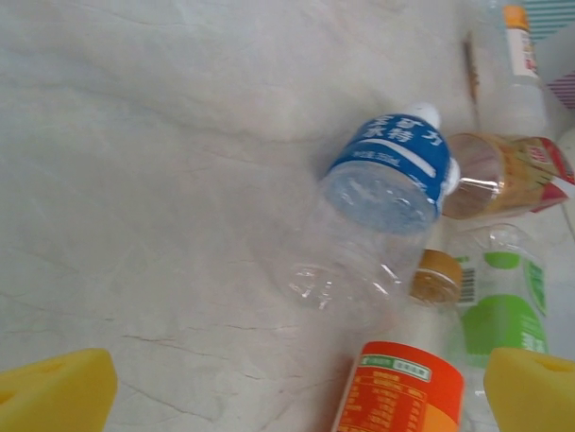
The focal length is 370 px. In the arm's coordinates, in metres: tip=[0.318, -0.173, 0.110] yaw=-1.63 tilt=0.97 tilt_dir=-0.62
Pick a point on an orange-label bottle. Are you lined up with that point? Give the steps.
Orange-label bottle: pixel (401, 408)
Going straight down, the gripper lands at: (171, 362)
Error right in the picture ≈ 0.089 m
Error up in the picture ≈ -0.022 m
Picture right, in the arm's axes = (cos(yaw), sin(yaw)) = (cos(-1.63), sin(-1.63)) = (-0.059, -0.998)
Picture up, in the arm's axes = (-sin(yaw), cos(yaw)) = (0.998, -0.059)
Move = error right × picture right + error up × picture up = 0.089 × (-0.059, -0.998) + (-0.022) × (0.998, -0.059) = (-0.027, -0.088) m
Goal = tip + move = (0.318, -0.173) + (-0.027, -0.088) = (0.291, -0.261) m
Length of the move = √((-0.027)² + (-0.088)²) = 0.092 m
Lined up (within 0.02 m)? 0.092 ≥ 0.02, so no
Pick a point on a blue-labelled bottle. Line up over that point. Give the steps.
Blue-labelled bottle: pixel (349, 264)
Going straight down, the gripper lands at: (171, 362)
Error right in the picture ≈ 0.059 m
Error up in the picture ≈ 0.041 m
Picture right, in the arm's axes = (cos(yaw), sin(yaw)) = (cos(-1.63), sin(-1.63)) = (-0.059, -0.998)
Picture up, in the arm's axes = (-sin(yaw), cos(yaw)) = (0.998, -0.059)
Move = error right × picture right + error up × picture up = 0.059 × (-0.059, -0.998) + 0.041 × (0.998, -0.059) = (0.037, -0.061) m
Goal = tip + move = (0.318, -0.173) + (0.037, -0.061) = (0.355, -0.234) m
Length of the move = √(0.037² + (-0.061)²) = 0.071 m
Lined up before the move (within 0.02 m)? 0.071 ≥ 0.02, so no
